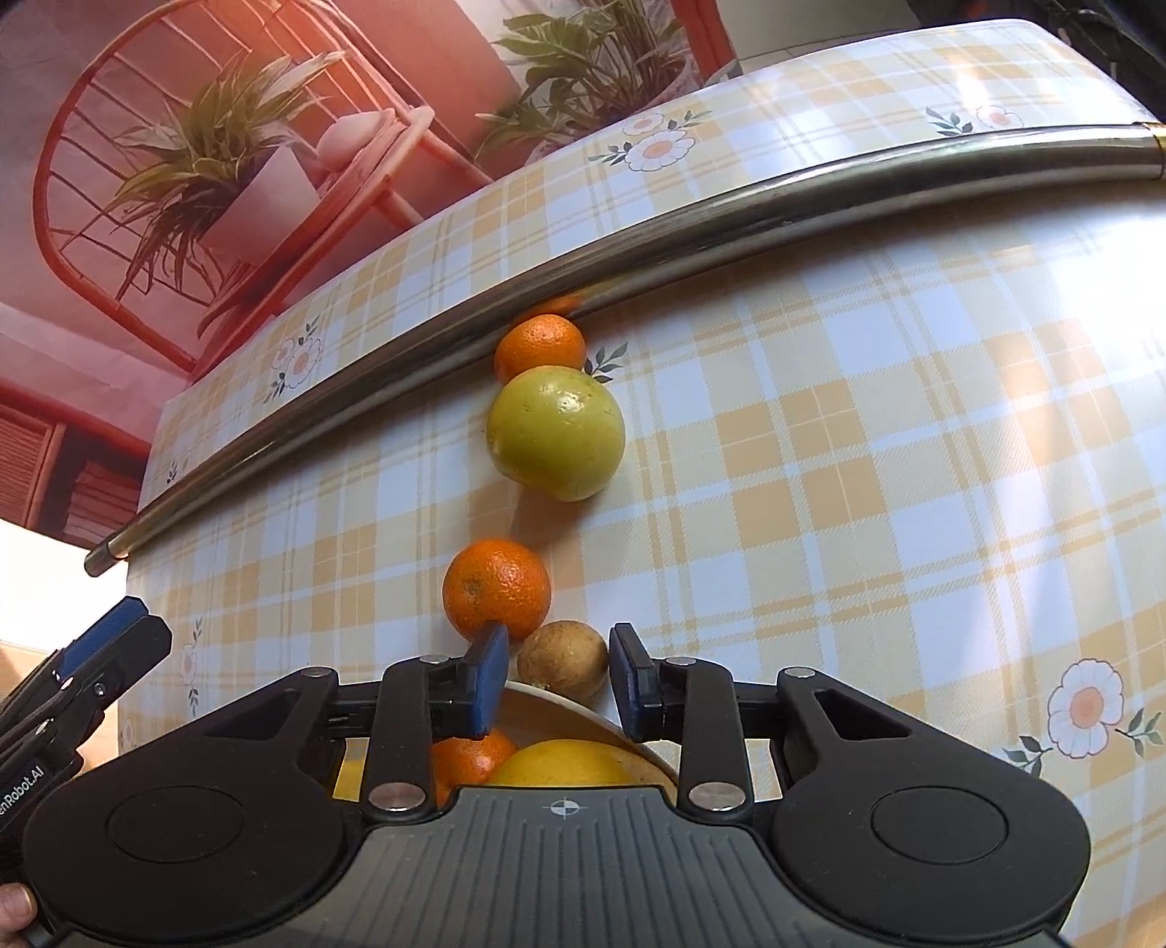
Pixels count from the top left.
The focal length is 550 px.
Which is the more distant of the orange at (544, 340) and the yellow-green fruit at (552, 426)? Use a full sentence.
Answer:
From the camera's viewpoint, the farther of the orange at (544, 340) and the yellow-green fruit at (552, 426) is the orange.
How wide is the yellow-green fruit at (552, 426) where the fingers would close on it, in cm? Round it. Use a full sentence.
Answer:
For the yellow-green fruit at (552, 426), the width is 5 centimetres.
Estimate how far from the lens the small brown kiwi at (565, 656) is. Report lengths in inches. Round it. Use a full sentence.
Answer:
From the viewpoint of this photo, the small brown kiwi at (565, 656) is 6 inches away.
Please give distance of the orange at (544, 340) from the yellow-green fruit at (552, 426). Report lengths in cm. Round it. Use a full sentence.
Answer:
The orange at (544, 340) and the yellow-green fruit at (552, 426) sit about 4 centimetres from each other.
